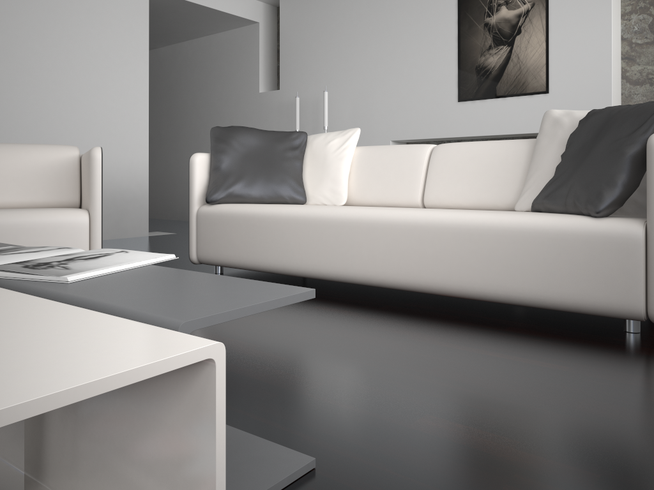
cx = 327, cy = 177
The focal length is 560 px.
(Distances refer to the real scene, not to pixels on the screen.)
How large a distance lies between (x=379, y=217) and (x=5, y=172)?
1.91 metres

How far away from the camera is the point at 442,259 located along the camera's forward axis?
2163 mm

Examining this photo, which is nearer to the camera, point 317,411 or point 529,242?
point 317,411

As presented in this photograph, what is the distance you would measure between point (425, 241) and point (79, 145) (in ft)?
11.4

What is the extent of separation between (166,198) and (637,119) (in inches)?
246

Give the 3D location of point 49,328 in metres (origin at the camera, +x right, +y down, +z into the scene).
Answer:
(-0.36, 0.20, 0.73)

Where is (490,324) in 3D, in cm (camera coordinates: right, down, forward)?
(58, 52, 198)

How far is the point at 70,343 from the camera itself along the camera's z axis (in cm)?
66

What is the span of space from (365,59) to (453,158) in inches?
108

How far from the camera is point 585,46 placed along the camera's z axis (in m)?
4.10

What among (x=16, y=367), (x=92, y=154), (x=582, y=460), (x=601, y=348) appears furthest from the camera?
(x=92, y=154)

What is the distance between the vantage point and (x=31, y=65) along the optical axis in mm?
4341

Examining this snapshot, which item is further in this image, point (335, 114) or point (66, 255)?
point (335, 114)

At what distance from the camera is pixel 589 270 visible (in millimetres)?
1854

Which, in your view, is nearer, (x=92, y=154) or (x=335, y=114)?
(x=92, y=154)

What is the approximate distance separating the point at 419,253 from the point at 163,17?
4.82 metres

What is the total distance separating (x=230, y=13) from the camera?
592 cm

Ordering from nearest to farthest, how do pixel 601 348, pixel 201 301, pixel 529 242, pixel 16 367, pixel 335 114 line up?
pixel 16 367 → pixel 201 301 → pixel 601 348 → pixel 529 242 → pixel 335 114

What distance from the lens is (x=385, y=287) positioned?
7.68 ft

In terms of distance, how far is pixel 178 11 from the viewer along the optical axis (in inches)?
229

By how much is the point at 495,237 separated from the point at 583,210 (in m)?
0.31

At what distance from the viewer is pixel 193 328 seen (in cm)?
77

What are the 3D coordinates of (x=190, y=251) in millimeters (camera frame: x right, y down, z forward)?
(-741, 398, 3042)
